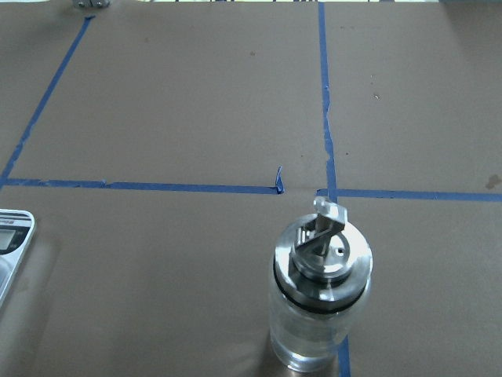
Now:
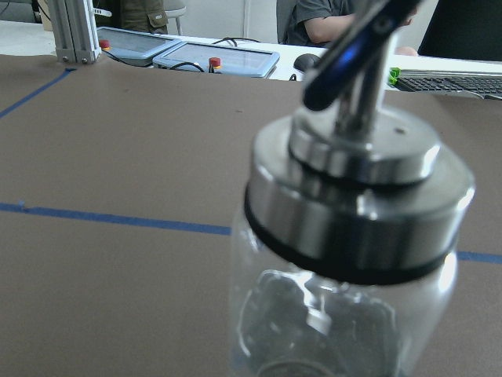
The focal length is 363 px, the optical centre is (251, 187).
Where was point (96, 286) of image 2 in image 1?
[175, 242]
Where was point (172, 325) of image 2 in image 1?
[229, 266]
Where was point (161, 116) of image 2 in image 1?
[185, 71]
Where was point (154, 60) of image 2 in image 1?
out of view
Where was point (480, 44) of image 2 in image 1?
out of view
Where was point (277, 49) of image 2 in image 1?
out of view
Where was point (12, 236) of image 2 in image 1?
[107, 209]
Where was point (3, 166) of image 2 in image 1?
[76, 145]
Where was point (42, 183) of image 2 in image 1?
[111, 159]
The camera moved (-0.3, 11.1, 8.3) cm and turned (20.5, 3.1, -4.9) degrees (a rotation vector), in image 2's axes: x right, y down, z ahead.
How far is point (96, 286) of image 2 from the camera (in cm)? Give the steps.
Match in image 1: (175, 242)
Lens distortion: small
Without the rotation = (175, 242) rotated by (-20.5, -3.1, 4.9) degrees = (132, 382)
Shift in y = 382 − 286 = 96 px
Pixels from centre = 382 − 187 = 195 px
Depth = (focal length × move down − pixels from centre × move ahead) ÷ shift = (363 × 11.1 − 195 × 8.3) ÷ 96 = (4029.3 − 1618.5) ÷ 96 = 2410.8 ÷ 96 = 25.1 cm
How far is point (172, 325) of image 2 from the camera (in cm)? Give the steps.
Match in image 1: (229, 266)
Lens distortion: small
Without the rotation = (229, 266) rotated by (-20.5, -3.1, 4.9) degrees = (190, 418)
Shift in y = 418 − 325 = 93 px
Pixels from centre = 418 − 187 = 231 px
Depth = (focal length × move down − pixels from centre × move ahead) ÷ shift = (363 × 11.1 − 231 × 8.3) ÷ 93 = (4029.3 − 1917.3) ÷ 93 = 2112 ÷ 93 = 22.7 cm
